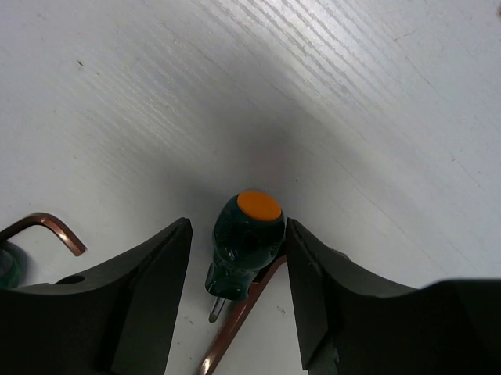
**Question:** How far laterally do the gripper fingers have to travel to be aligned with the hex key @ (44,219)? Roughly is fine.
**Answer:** Probably 11 cm to the left.

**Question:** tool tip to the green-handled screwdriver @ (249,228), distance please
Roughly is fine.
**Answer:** My estimate: 1 cm.

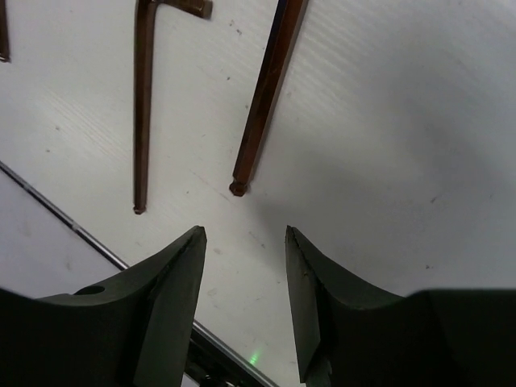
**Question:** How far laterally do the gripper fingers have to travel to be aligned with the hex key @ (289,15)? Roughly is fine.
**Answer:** Probably 2 cm to the right.

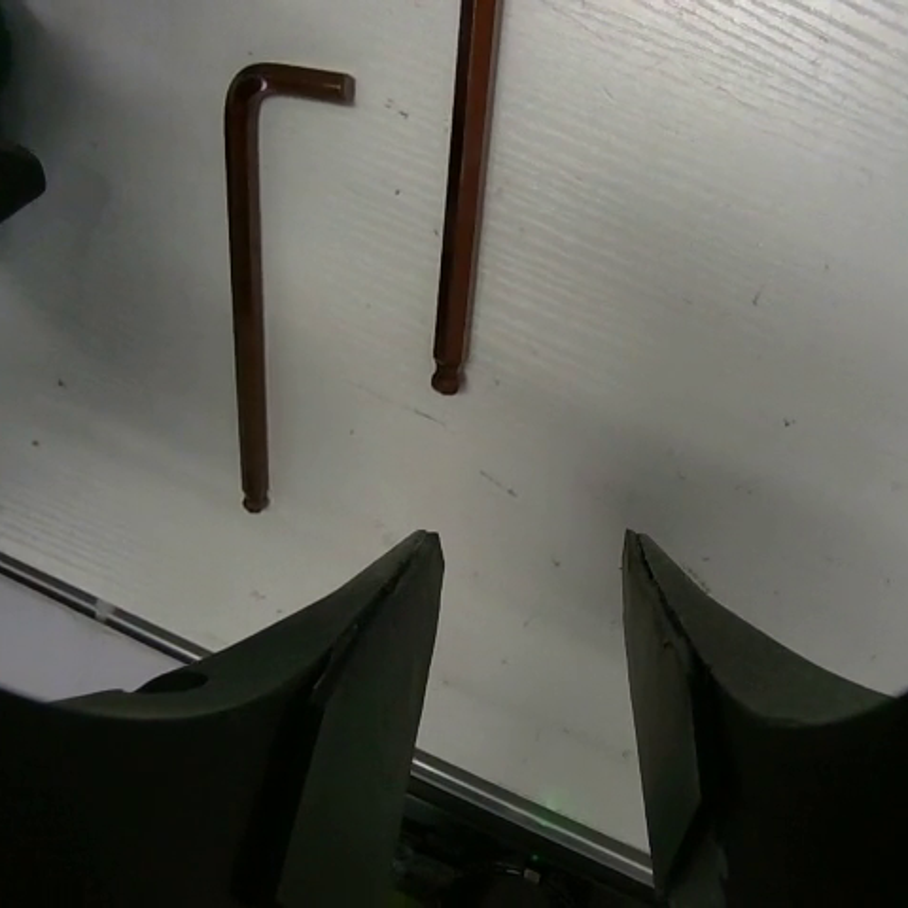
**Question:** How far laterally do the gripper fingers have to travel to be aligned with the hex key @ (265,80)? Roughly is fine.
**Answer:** Probably 8 cm to the left.

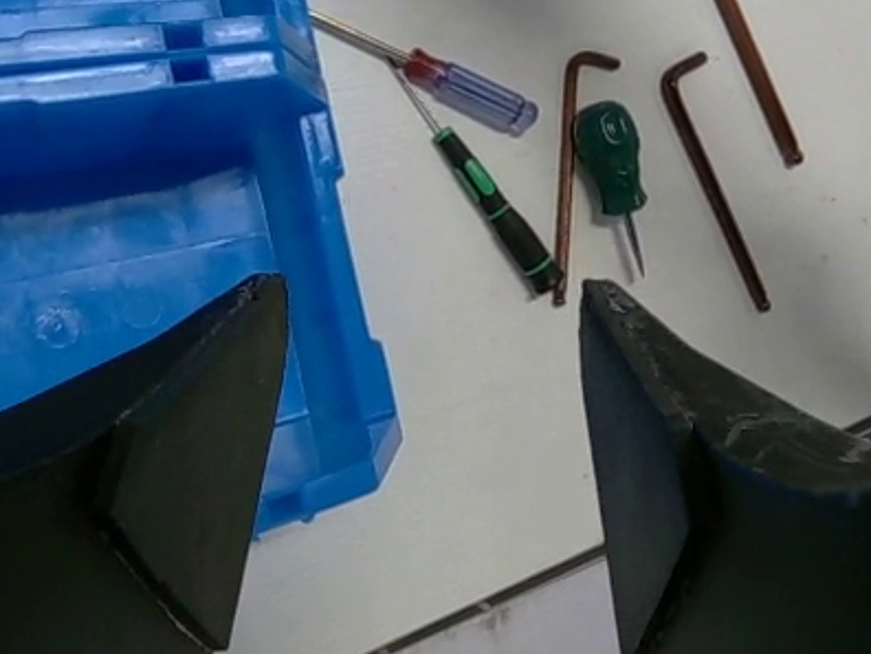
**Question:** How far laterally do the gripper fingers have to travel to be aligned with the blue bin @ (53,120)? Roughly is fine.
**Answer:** Probably 13 cm to the left.

